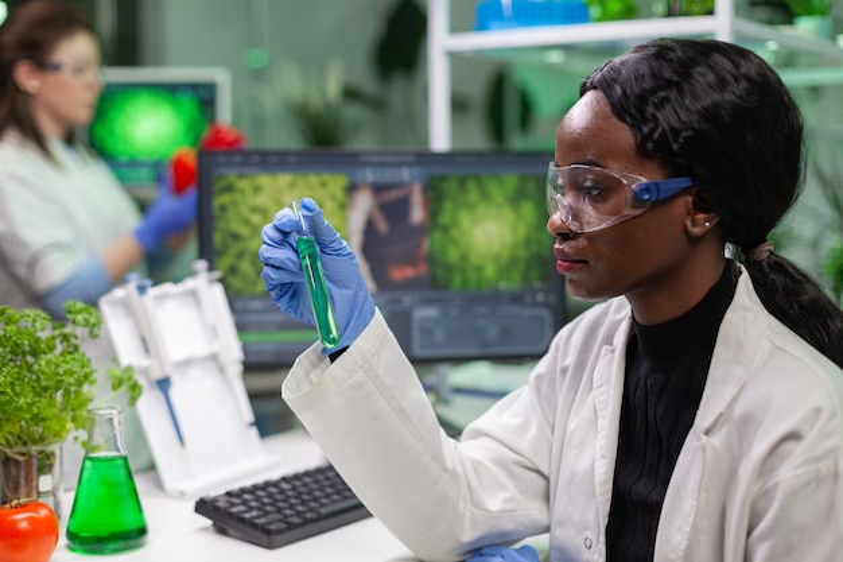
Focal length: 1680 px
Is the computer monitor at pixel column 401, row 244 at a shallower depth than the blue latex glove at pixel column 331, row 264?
No
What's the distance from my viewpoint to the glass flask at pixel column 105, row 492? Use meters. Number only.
1.942
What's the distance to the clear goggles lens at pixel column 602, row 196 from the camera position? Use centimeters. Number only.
181.4
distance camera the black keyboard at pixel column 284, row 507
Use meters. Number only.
2.035
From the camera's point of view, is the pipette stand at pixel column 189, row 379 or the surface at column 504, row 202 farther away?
surface at column 504, row 202
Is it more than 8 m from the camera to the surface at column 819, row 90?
No
